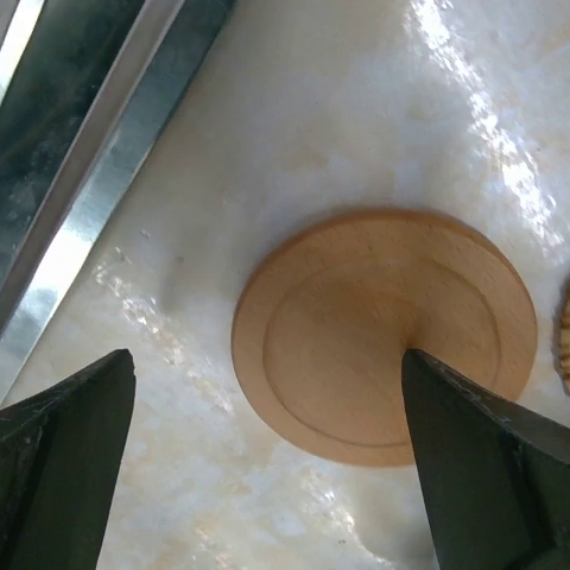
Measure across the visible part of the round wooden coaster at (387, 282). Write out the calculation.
Actual size ≈ 8.8 cm
Edges: (256, 409), (503, 256)
Apparent size = sqrt((503 - 256)^2 + (409 - 256)^2) = 291 px
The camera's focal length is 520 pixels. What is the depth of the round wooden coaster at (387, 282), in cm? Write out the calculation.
Distance from the camera = focal length * actual size / apparent size = 520 * 8.8 / 291 = 15.7 cm
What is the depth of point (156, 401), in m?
0.178
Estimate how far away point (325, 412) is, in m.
0.166
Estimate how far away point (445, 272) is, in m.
0.140
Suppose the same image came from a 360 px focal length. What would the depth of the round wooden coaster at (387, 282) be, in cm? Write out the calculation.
Distance from the camera = focal length * actual size / apparent size = 360 * 8.8 / 291 = 10.9 cm
